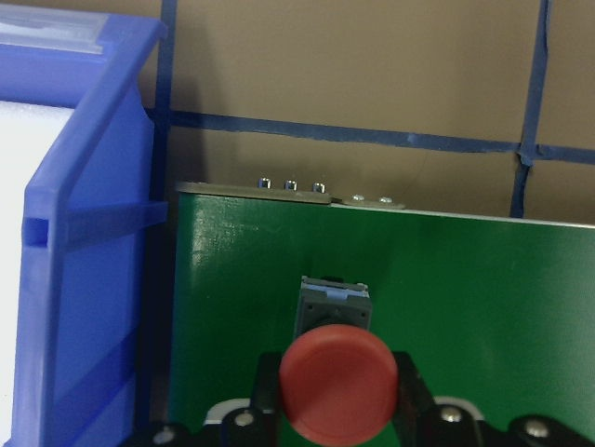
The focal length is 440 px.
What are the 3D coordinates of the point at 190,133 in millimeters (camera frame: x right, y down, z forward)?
(-80, -63, 299)

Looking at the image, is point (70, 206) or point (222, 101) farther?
point (222, 101)

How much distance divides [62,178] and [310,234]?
11.9 cm

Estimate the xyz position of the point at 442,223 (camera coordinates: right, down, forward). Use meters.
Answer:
(0.073, -0.001, 0.232)

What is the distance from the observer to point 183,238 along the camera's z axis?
0.233m

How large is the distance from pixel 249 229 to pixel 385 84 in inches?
6.08

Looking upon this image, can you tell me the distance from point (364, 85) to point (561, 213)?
17.2cm

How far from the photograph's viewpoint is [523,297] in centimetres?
23.7

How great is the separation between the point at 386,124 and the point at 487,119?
0.074 m

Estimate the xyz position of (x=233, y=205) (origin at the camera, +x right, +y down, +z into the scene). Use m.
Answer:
(-0.038, -0.010, 0.231)

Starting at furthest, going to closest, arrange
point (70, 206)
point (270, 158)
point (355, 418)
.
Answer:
1. point (270, 158)
2. point (70, 206)
3. point (355, 418)

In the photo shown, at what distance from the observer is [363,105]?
12.14 inches

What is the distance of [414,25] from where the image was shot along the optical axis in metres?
0.302

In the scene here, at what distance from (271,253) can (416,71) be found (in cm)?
17.4

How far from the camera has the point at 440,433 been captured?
109 millimetres

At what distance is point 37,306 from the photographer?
15.8 centimetres

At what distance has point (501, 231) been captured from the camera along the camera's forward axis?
0.768ft

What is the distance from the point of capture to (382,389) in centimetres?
14.2

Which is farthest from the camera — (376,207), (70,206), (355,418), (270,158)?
(270,158)

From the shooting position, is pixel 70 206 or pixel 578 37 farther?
pixel 578 37

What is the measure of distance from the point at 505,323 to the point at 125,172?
0.225 meters

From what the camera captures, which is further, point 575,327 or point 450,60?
point 450,60

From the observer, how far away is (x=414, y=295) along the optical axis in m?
0.235
